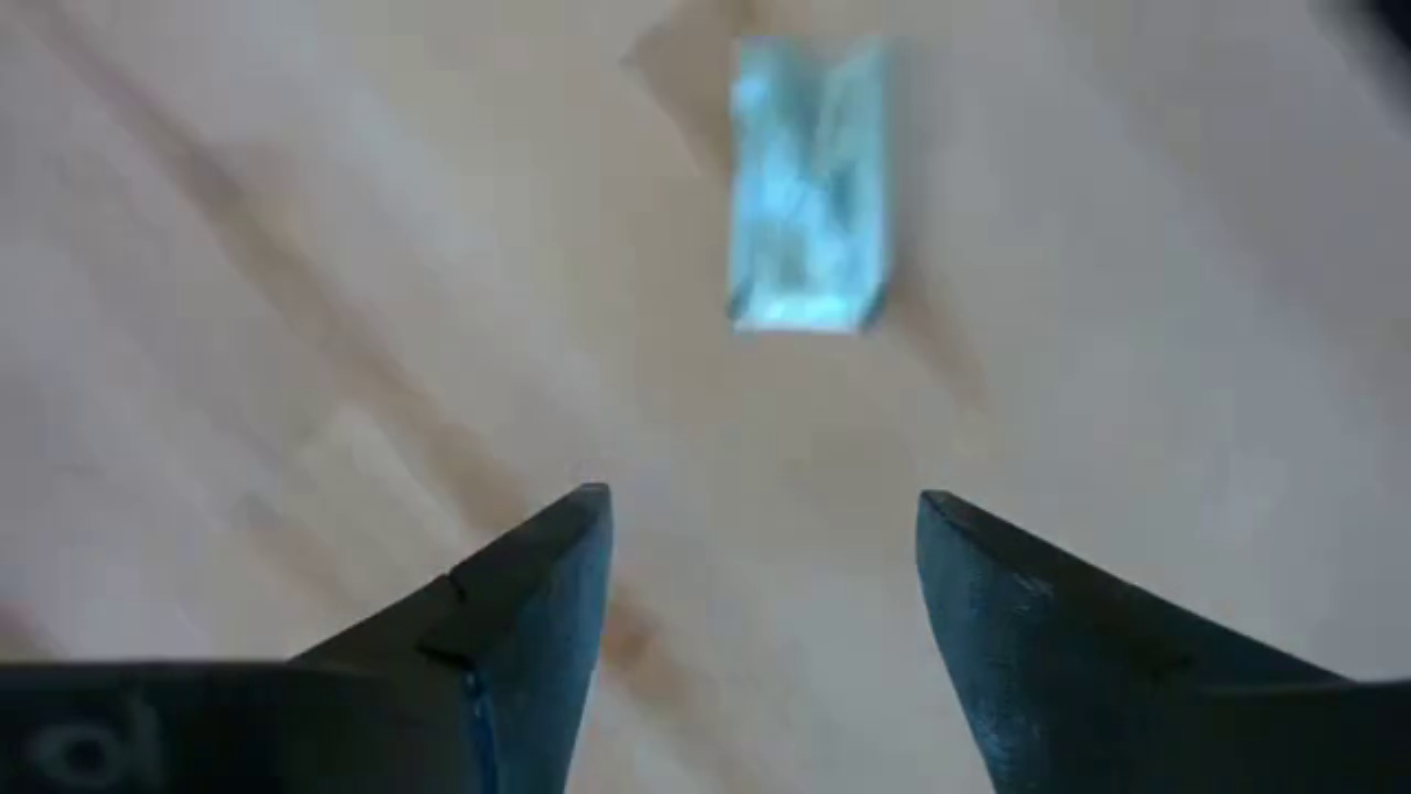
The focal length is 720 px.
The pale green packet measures 0.033m across.
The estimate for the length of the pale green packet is 0.056m.
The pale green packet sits 0.149m from the camera.
